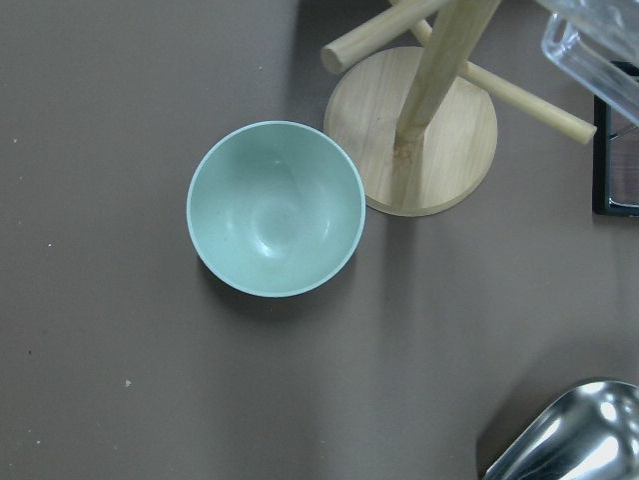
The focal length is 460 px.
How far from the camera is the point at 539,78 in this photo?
41.1cm

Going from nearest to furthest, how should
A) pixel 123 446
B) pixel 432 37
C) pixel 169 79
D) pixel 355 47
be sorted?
1. pixel 355 47
2. pixel 432 37
3. pixel 123 446
4. pixel 169 79

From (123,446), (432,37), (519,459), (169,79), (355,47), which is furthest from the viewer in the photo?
(169,79)

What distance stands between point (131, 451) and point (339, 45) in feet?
1.21

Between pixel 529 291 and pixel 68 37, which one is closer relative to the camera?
pixel 529 291

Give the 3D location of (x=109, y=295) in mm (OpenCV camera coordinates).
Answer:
(-182, 49, 397)

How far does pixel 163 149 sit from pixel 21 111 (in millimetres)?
137

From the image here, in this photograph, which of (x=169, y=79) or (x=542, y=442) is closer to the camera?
(x=542, y=442)

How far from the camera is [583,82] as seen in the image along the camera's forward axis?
18.2 cm

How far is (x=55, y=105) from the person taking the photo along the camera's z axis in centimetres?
41.8

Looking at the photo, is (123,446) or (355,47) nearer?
(355,47)

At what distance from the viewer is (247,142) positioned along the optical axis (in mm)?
363

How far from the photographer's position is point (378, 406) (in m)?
0.38

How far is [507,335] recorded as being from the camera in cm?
38.5

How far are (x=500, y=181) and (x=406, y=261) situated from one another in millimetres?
108

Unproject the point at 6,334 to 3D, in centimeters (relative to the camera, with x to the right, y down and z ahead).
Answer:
(-27.0, 8.2, 39.4)

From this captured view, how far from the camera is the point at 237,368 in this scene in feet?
1.27

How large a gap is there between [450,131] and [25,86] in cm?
38.6

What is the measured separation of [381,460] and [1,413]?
1.052 feet

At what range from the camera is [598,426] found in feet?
1.17

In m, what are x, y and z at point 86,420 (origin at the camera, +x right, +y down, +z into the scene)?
(-0.196, 0.152, 0.384)

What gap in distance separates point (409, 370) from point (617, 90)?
0.27 m

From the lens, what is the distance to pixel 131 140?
1.354 ft
